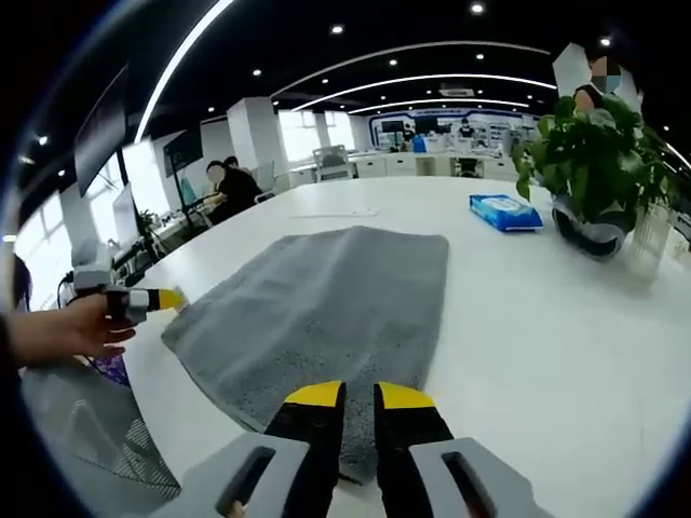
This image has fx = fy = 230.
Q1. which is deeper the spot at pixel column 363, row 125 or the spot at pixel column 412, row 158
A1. The spot at pixel column 363, row 125.

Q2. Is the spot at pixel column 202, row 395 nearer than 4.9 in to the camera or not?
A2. No.

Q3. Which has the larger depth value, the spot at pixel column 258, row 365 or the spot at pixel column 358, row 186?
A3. The spot at pixel column 358, row 186.

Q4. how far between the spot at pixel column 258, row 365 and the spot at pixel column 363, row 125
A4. Approx. 295.5 in.

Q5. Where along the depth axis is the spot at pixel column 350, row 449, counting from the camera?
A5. Approx. 4.9 in.

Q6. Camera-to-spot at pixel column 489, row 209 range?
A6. Approx. 15.7 in.

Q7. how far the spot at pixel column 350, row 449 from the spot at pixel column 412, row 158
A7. Approx. 109.4 in.

